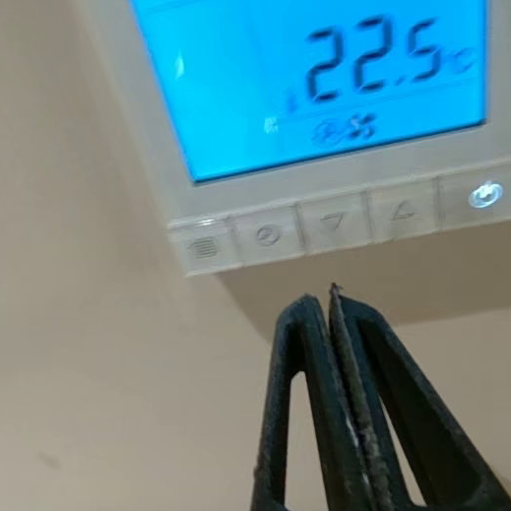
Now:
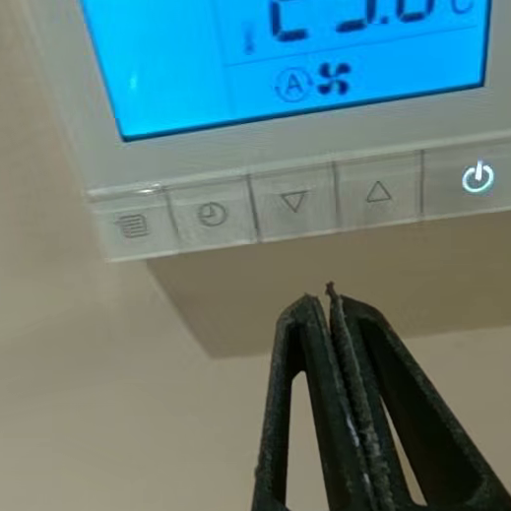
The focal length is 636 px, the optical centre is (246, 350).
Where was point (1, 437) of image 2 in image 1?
[96, 416]
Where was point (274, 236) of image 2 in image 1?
[318, 249]
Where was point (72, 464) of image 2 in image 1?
[155, 437]
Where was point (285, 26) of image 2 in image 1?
[320, 90]
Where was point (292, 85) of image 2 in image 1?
[328, 133]
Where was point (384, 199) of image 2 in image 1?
[408, 216]
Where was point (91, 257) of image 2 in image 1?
[168, 268]
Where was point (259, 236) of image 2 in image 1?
[306, 250]
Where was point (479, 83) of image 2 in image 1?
[482, 121]
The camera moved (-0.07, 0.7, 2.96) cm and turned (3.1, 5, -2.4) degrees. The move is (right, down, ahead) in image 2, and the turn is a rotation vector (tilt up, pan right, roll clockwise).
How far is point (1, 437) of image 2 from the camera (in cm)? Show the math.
Match in image 1: (96, 416)
Lens distortion: small
Corrected for the turn = (96, 416) rotated by (-3.1, -5, 2.4) degrees = (31, 445)
Parallax in x = 31 − 1 = 30 px
Pixels from centre = 31 − 246 = -215 px
Depth = (focal length × move right − pixels from centre × move ahead) / parallax = (636 × (-0.07) − (-215) × 2.96) / 30 = (-44.52 − (-636.4)) / 30 = 591.88 / 30 = 19.7 cm
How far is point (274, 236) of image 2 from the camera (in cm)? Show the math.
Match in image 1: (318, 249)
Lens distortion: small
Corrected for the turn = (318, 249) rotated by (-3.1, -5, 2.4) degrees = (265, 286)
Parallax in y = 286 − 236 = 50 px
Pixels from centre = 286 − 350 = -64 px
Depth = (focal length × move down − pixels from centre × move ahead) / parallax = (636 × 0.7 − (-64) × 2.96) / 50 = (445.2 − (-189.44)) / 50 = 634.64 / 50 = 12.7 cm
